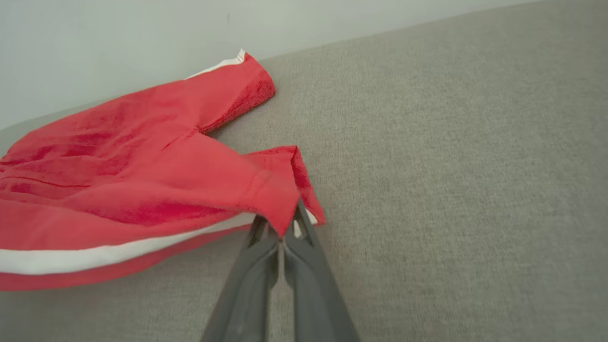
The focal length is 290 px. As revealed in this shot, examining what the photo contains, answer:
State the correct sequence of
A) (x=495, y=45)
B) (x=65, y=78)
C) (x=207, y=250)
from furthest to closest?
(x=65, y=78) → (x=495, y=45) → (x=207, y=250)

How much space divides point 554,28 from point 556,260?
9.57 inches

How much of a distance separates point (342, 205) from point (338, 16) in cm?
41.1

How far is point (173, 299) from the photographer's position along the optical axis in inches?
7.05

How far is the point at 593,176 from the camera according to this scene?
16.8 centimetres

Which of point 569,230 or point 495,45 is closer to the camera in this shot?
point 569,230

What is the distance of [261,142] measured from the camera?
24.9 centimetres

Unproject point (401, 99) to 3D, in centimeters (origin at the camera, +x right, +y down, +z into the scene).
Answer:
(8.1, -5.9, 24.5)

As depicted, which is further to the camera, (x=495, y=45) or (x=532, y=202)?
(x=495, y=45)

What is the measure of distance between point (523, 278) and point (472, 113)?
4.90 inches

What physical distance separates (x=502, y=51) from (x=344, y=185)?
0.647ft

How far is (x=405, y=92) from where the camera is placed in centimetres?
25.0

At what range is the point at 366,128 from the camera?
23.2 centimetres

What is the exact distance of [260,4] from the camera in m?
0.485

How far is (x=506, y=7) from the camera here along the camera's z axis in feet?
1.083

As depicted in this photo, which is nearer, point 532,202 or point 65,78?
point 532,202

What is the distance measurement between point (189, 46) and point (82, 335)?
505 mm

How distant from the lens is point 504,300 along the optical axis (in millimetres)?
139

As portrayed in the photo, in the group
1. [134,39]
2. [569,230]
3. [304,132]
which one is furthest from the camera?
[134,39]

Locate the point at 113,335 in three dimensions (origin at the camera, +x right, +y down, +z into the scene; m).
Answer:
(-0.130, 0.112, 0.175)

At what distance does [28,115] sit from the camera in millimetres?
678

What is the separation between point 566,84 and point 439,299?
198 mm

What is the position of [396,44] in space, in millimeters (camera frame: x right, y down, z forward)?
(96, -130, 309)
